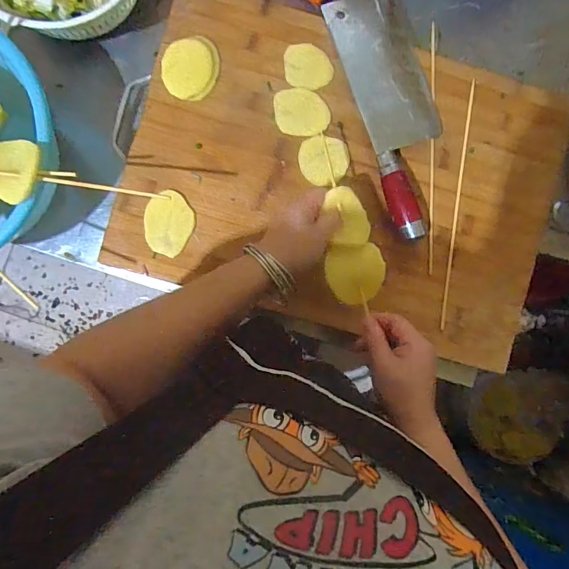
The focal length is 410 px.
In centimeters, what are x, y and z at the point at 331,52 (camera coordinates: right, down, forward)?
(5.7, -28.2, 50.3)

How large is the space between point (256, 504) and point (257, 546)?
1.6 centimetres

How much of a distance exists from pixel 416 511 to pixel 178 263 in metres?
0.372

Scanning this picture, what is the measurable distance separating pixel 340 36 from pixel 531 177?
29.1 centimetres

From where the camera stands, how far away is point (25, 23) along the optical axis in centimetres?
44.2

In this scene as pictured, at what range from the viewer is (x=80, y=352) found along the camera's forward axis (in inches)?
13.02

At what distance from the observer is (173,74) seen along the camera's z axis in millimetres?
485

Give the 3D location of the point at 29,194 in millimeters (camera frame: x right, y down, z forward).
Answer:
(-252, -89, 409)

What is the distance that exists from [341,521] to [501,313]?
1.316ft

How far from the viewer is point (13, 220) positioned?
423 mm

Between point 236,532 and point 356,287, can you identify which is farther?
point 356,287

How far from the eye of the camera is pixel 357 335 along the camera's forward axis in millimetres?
407

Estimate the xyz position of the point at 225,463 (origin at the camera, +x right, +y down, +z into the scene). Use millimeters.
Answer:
(-27, 82, 190)

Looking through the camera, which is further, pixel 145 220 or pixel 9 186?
pixel 145 220

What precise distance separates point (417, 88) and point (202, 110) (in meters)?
0.262

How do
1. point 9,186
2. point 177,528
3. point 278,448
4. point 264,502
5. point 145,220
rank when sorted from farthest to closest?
1. point 145,220
2. point 9,186
3. point 278,448
4. point 264,502
5. point 177,528

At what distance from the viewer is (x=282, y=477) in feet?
0.640

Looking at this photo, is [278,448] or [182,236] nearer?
[278,448]

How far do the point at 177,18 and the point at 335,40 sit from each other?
19.0cm

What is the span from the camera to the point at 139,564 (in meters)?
0.144

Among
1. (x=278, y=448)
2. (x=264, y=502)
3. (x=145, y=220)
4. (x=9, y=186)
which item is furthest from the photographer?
(x=145, y=220)

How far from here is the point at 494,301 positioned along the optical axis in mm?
506

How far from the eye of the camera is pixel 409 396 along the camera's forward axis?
389 mm
